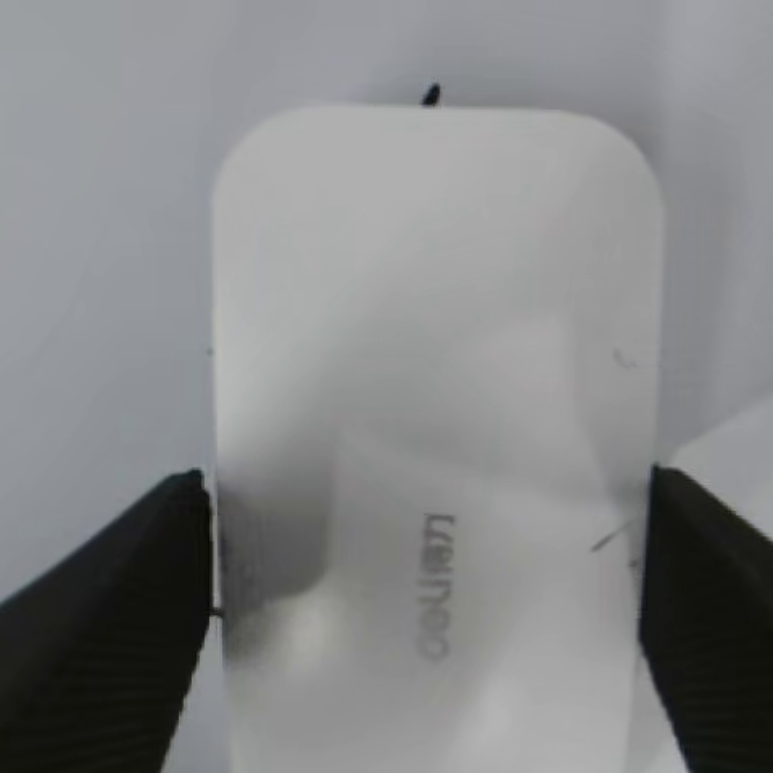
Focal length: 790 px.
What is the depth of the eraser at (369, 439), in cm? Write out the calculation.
True span ≈ 6.0 cm
Endpoints: (216, 439), (653, 439)
Apparent span = 653 - 216 = 437 px
Distance from the camera = focal length · true span / apparent span = 790 · 6.0 / 437 = 10.8 cm
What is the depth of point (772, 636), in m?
0.079
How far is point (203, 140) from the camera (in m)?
0.129
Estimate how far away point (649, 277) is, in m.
0.107
